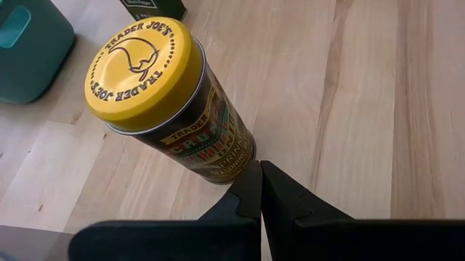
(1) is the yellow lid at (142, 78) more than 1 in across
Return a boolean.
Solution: true
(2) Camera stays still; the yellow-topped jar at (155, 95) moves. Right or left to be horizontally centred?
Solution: right
